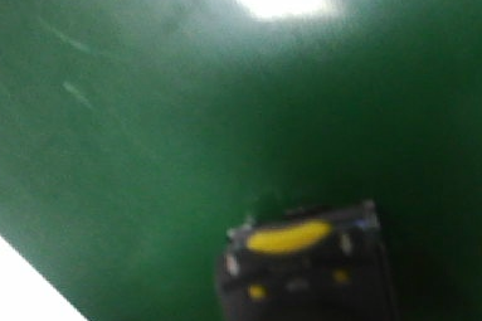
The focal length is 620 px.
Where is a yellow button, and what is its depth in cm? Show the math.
Position in the image: (283, 241)
Endpoints: (248, 246), (331, 231)
Apparent size = √((331 − 248)² + (246 − 231)²) = 84 px
True size ≈ 1.6 cm
Distance = focal length × true size ÷ apparent size = 620 × 1.6 ÷ 84 = 11.8 cm
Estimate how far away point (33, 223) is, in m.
0.140
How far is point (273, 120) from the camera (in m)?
0.129
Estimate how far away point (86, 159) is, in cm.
13.5
